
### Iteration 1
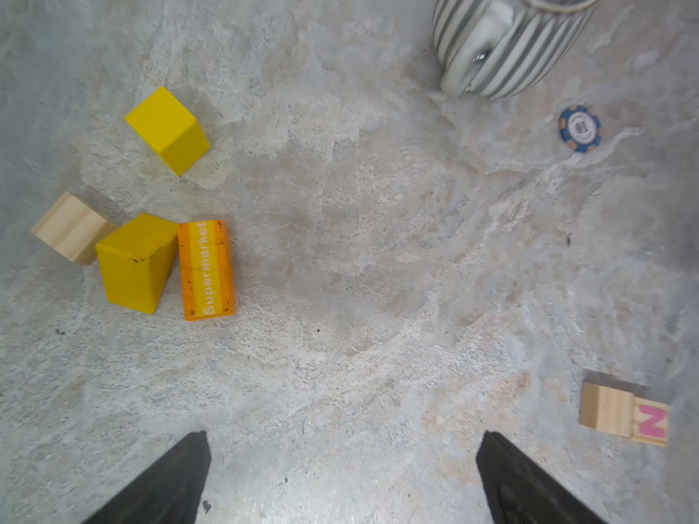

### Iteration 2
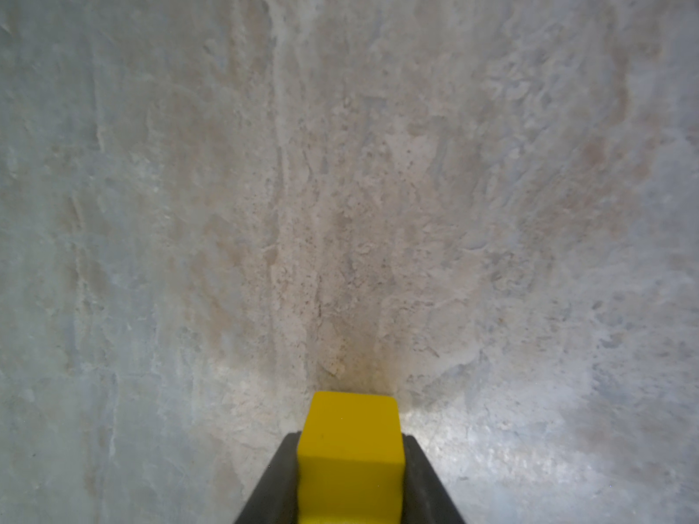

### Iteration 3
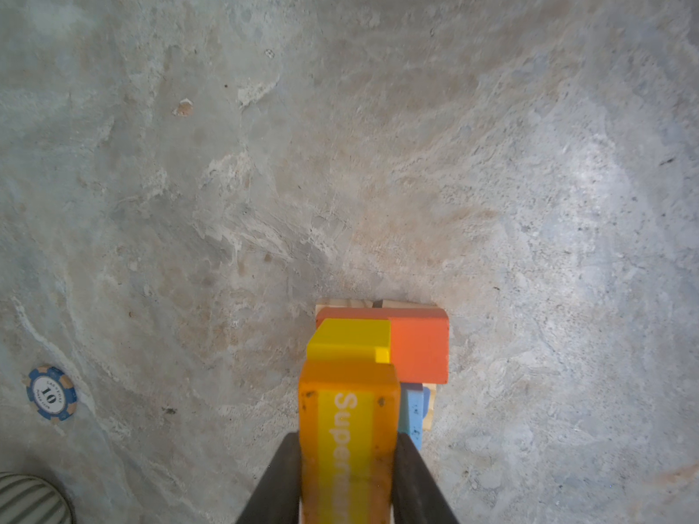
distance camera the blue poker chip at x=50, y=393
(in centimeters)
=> 20.3 centimeters
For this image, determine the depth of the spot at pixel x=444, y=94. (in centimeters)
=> 14.3 centimeters
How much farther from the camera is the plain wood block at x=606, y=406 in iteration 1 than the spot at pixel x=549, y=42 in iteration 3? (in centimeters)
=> 7.9 centimeters
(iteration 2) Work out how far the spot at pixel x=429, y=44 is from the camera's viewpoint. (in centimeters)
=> 8.8 centimeters
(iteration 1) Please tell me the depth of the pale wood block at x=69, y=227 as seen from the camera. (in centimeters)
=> 17.7 centimeters
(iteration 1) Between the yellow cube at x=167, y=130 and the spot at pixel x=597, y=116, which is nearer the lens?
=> the yellow cube at x=167, y=130
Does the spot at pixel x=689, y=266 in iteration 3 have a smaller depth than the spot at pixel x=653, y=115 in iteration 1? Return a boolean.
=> true
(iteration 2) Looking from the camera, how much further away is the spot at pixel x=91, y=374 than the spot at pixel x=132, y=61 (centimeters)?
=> 2.4 centimeters
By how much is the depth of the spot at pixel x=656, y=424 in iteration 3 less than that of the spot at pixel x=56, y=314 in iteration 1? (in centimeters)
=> 3.4 centimeters
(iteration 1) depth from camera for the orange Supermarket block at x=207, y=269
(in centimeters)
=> 18.4 centimeters
